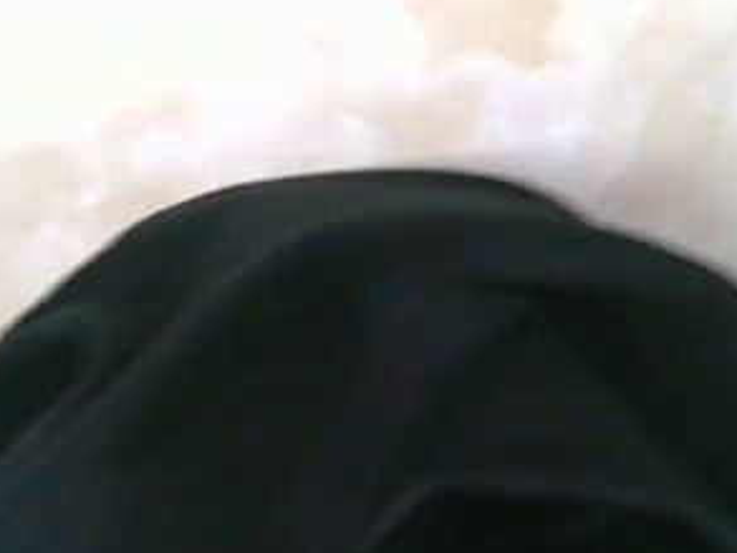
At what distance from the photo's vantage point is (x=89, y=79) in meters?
0.255

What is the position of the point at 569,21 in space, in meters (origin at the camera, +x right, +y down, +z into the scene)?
(0.039, -0.049, 0.201)

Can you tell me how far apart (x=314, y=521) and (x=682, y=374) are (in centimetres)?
6.9

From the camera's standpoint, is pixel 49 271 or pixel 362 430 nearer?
pixel 362 430

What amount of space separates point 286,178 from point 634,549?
111 mm

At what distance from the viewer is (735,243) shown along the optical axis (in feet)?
0.607

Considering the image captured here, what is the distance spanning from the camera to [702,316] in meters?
0.166

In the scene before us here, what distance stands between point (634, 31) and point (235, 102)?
3.58 inches

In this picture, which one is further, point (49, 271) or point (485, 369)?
point (49, 271)

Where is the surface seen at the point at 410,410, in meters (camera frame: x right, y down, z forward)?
(0.007, 0.023, 0.169)

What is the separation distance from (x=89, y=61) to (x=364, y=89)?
0.078 metres

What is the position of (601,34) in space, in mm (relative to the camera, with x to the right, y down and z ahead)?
(45, -46, 198)

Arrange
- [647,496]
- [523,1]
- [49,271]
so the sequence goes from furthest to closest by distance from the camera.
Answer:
[49,271]
[523,1]
[647,496]

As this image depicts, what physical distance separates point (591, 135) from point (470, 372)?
6.0cm

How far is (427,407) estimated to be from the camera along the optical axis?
16.8 cm

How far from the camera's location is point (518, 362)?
168 millimetres

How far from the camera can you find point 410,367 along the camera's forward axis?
16.8cm

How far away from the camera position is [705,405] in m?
0.165

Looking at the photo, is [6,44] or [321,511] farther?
[6,44]

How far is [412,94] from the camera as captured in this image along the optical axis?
0.216 metres

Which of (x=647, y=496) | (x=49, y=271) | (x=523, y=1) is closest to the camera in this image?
(x=647, y=496)

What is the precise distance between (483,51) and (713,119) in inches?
1.91

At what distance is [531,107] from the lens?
204 millimetres
